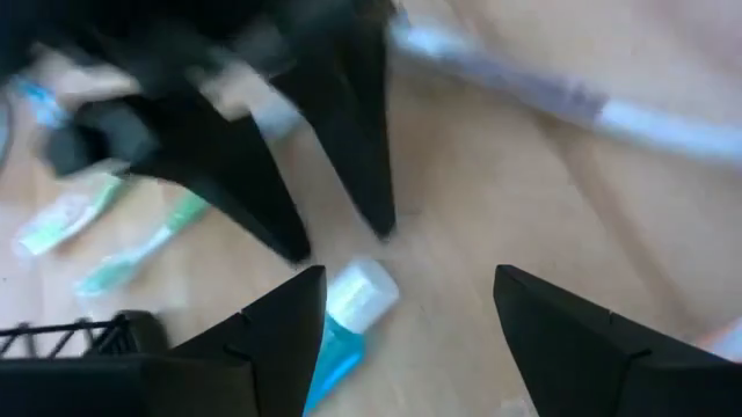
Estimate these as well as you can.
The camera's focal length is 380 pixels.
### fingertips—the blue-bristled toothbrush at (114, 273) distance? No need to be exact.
The blue-bristled toothbrush at (114, 273) is 8 in away.

